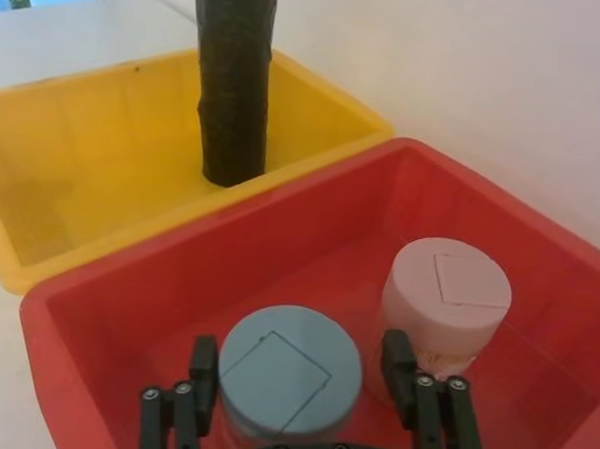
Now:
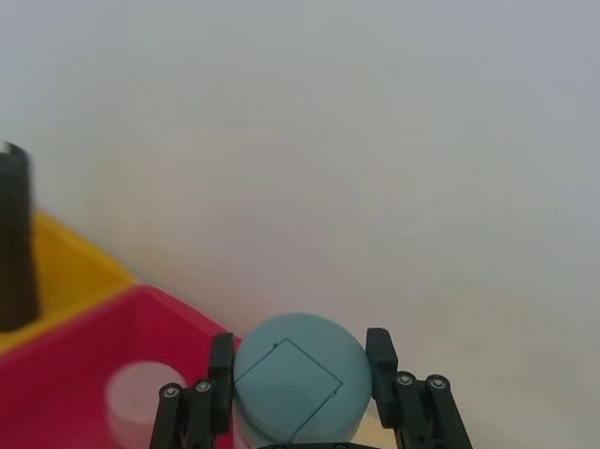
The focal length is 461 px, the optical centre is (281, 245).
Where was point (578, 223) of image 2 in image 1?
out of view
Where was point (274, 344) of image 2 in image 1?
moved
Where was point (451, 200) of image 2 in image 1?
out of view
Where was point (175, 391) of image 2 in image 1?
on the gripper
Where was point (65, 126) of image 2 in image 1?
out of view
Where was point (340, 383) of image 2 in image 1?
moved
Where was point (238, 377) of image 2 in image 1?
moved
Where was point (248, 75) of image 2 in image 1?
out of view
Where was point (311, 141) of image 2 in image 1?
out of view
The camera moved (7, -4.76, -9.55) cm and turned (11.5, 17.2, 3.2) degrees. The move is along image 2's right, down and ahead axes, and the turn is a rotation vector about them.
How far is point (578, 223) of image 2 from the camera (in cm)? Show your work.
Match in image 1: out of view, so can't triangulate
Depth ≈ 26.6 cm
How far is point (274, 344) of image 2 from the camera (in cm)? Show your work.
Match in image 1: it moved, so can't triangulate
Depth ≈ 16.2 cm
